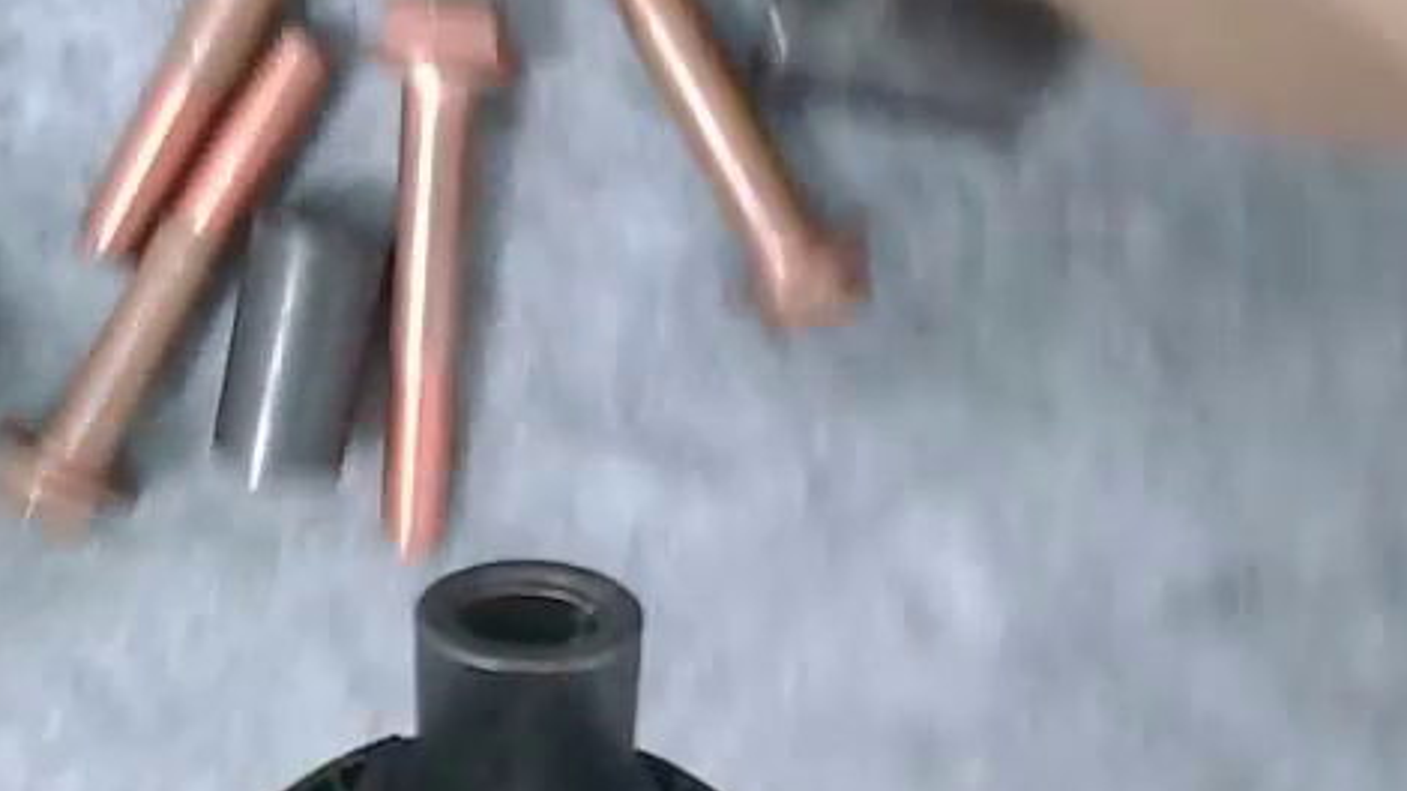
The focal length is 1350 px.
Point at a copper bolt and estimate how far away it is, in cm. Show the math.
Position in the image: (61, 477)
Opposite edges: (28, 516), (322, 100)
Span in the image = √((322 - 28)² + (516 - 100)²) = 509 px
Physical span ≈ 6.7 cm
Depth = focal length · physical span / span in the image = 1350 · 6.7 / 509 = 17.8 cm
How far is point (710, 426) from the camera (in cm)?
19.3
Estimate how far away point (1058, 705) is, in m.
0.210
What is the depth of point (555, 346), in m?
0.189
